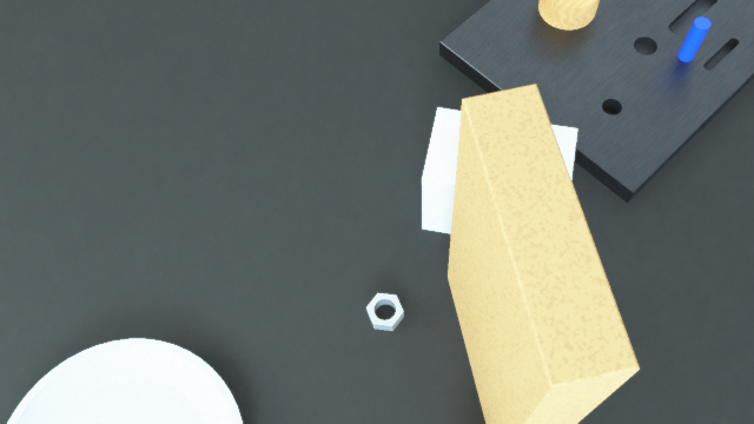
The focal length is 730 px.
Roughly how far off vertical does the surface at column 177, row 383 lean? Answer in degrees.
74

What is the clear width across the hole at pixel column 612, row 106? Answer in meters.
0.013

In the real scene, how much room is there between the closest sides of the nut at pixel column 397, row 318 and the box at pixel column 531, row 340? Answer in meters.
0.031

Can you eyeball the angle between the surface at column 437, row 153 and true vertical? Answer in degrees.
90

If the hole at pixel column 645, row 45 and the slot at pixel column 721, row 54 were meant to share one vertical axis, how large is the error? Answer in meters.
0.049

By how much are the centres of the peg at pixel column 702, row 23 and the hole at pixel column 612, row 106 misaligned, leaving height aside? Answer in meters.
0.066

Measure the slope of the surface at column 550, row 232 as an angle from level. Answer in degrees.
0

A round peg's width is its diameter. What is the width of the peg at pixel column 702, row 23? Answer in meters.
0.010

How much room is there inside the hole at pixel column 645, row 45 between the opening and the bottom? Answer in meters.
0.006

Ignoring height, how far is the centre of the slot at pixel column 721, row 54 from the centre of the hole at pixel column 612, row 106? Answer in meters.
0.086

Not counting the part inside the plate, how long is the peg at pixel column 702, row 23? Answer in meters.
0.033

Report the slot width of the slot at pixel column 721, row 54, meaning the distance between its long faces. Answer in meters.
0.006

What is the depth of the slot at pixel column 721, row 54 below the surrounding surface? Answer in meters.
0.007

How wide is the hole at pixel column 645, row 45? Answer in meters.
0.015

